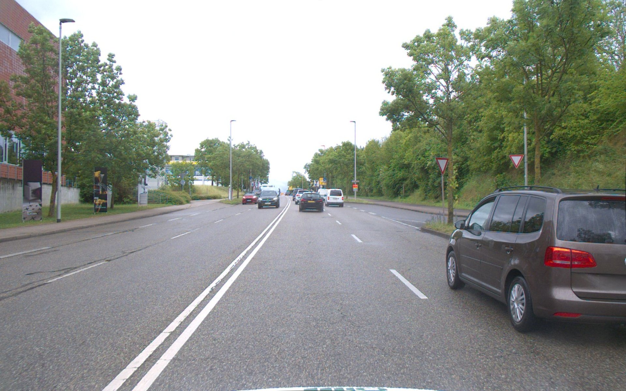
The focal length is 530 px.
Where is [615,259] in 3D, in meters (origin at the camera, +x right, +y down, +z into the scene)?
(2.71, 0.58, 4.79)

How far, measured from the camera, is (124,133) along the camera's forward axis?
3195cm

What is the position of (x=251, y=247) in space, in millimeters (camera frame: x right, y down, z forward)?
(-1845, 1477, 14673)

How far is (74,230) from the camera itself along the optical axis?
24663 millimetres

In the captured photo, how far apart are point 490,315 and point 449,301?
948 mm

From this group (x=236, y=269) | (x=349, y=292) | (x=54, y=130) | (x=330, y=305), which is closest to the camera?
(x=330, y=305)

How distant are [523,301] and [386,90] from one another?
50.6 feet

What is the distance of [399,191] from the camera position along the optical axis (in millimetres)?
68771

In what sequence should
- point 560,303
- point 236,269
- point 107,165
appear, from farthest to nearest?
point 107,165 > point 236,269 > point 560,303

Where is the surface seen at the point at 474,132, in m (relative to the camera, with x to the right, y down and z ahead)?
(12.07, -4.38, 40.73)

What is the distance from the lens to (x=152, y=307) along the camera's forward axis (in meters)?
7.22

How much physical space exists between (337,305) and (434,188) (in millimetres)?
44368

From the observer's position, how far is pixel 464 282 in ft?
26.7

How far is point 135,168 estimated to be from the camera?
45.1m

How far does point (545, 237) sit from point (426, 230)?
16.6 m

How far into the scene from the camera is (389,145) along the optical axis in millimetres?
73338

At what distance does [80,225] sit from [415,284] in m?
22.9

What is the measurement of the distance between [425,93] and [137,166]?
27391 mm

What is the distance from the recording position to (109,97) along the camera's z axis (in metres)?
34.8

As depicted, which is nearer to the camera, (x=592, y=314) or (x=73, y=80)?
(x=592, y=314)

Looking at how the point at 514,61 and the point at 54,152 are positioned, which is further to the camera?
the point at 54,152

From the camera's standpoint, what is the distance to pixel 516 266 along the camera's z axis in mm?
6192

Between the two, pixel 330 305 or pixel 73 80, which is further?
pixel 73 80
